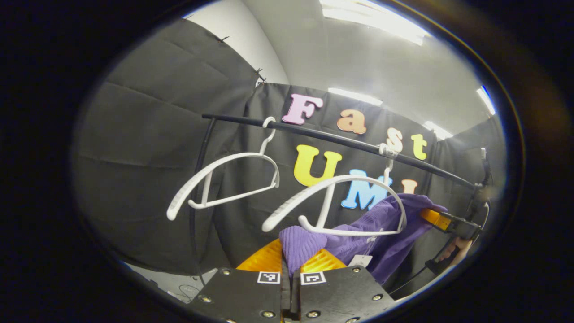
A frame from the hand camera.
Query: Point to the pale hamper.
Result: There isn't a pale hamper in this view.
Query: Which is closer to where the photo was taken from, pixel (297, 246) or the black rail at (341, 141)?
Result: Pixel (297, 246).
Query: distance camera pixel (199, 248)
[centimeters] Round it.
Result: 83 cm.
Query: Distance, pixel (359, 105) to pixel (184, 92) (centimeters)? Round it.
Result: 141 cm.
